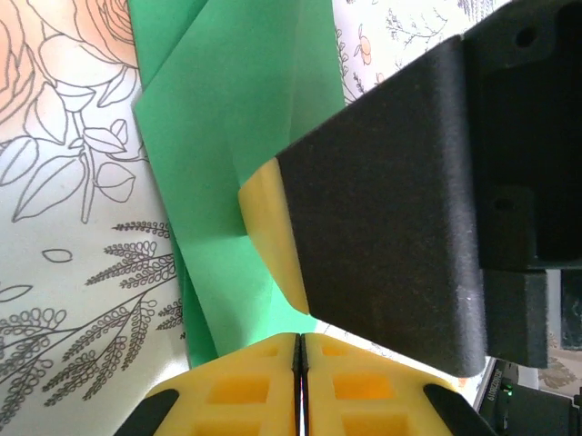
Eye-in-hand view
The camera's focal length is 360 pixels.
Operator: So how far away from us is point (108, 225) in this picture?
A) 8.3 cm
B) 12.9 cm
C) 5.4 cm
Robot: A)
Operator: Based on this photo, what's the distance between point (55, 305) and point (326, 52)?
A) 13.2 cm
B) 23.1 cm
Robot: A)
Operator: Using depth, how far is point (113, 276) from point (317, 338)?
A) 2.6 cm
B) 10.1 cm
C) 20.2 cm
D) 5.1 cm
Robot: D)
